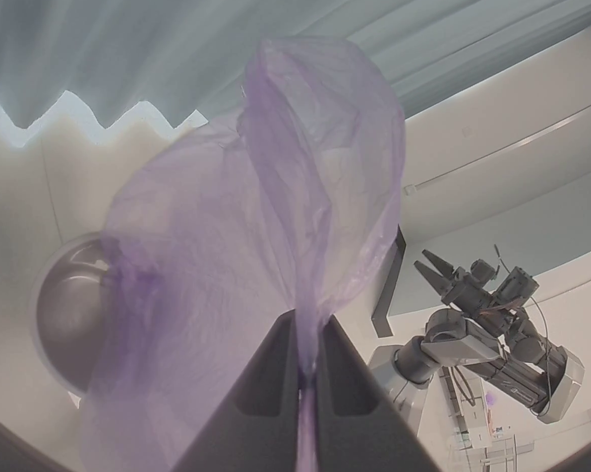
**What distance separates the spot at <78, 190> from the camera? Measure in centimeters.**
about 47 cm

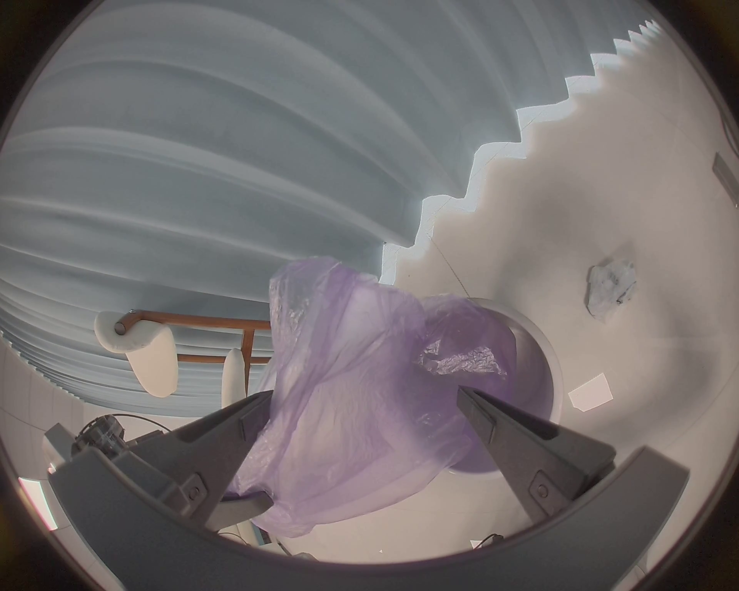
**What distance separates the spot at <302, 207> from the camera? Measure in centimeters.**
about 44 cm

